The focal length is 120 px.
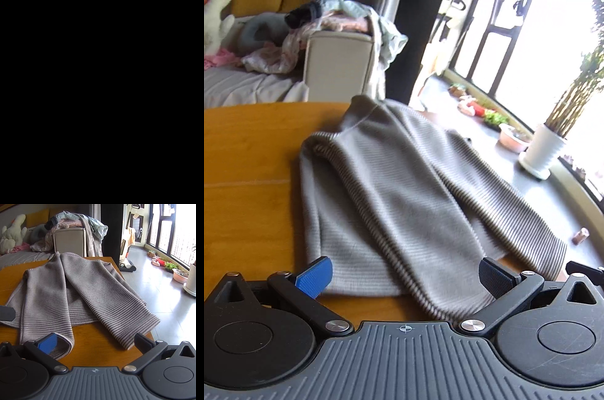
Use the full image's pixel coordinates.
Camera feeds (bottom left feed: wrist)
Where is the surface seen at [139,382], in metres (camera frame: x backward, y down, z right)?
(-0.044, 0.037, 0.020)

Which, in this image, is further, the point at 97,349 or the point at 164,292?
the point at 164,292

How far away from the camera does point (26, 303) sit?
0.712 ft

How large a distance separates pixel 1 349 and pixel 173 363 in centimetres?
11.4

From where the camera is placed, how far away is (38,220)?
1200 mm

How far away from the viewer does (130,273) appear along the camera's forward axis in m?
1.697

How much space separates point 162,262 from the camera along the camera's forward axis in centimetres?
207.4

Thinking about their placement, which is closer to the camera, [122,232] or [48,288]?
[48,288]

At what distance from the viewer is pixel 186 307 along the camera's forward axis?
112.2 cm

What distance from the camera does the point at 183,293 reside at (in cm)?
135.5

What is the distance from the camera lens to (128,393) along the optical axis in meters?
0.037

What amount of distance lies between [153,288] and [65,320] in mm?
1449

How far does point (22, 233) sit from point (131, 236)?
4.839ft

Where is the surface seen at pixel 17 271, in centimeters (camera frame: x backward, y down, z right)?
(-42.9, -14.2, -36.1)

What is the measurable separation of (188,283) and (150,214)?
2.976 meters

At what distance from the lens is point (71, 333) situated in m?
0.180

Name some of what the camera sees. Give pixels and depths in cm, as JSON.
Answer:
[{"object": "white plush toy", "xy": [11, 234], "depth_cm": 106.9}, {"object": "beige chair", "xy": [69, 241], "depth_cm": 79.4}]
